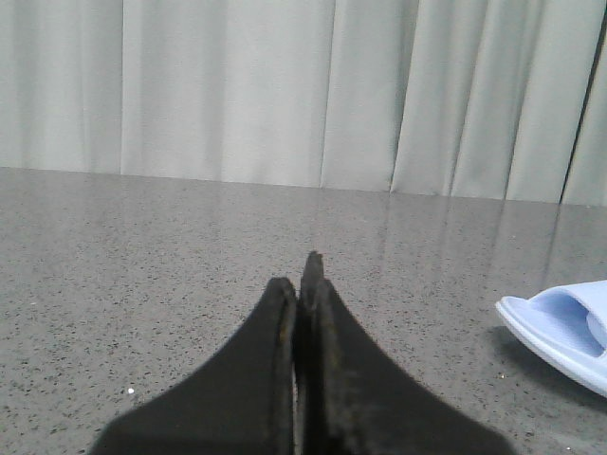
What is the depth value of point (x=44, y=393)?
9.9 in.
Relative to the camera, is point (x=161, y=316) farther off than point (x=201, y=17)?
No.
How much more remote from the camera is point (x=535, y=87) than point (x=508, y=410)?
18.8 in.
